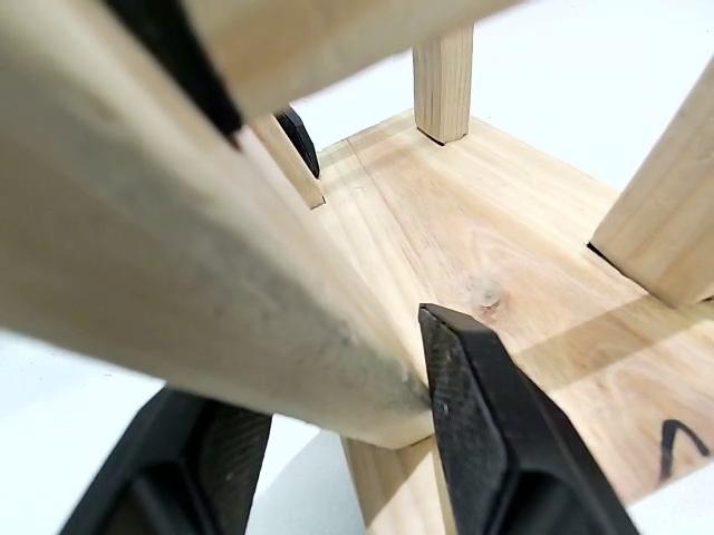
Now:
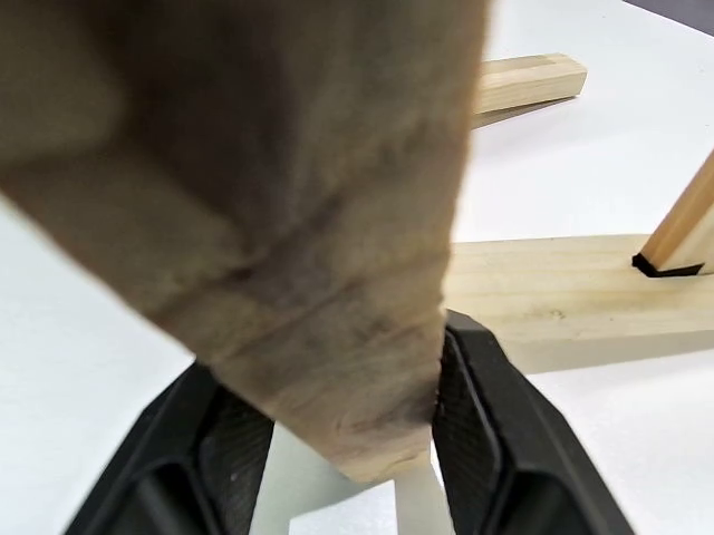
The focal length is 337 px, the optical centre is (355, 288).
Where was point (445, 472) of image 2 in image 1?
on the gripper
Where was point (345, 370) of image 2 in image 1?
moved
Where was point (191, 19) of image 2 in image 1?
out of view
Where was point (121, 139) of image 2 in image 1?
moved
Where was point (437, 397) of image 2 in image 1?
on the gripper
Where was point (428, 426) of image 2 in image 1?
on the gripper
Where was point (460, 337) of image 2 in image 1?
on the gripper
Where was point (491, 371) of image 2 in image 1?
on the gripper
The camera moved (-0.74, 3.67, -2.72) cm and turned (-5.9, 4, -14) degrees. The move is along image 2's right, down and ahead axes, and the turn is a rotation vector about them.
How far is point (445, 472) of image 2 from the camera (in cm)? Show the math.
Same point in image 1: it moves with the camera, so can't triangulate
Estimated depth ≈ 7.4 cm
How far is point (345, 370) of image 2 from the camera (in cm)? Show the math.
Same point in image 1: it moved, so can't triangulate
Estimated depth ≈ 5.9 cm
